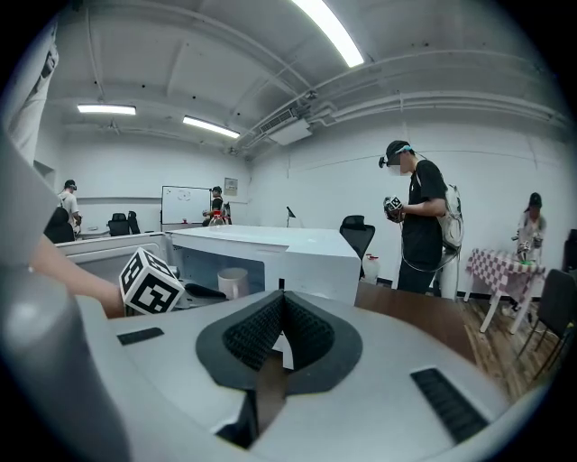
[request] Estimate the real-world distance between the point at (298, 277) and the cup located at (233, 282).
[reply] roughly 20 cm
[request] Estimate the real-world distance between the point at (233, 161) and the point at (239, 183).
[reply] roughly 77 cm
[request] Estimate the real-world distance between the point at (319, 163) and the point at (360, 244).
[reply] roughly 206 cm
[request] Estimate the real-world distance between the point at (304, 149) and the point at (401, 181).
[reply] roughly 224 cm
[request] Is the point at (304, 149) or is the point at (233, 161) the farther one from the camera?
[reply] Farther: the point at (233, 161)
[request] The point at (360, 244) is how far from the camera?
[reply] That's 145 cm.
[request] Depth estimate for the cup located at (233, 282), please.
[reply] Estimated at 30 cm.
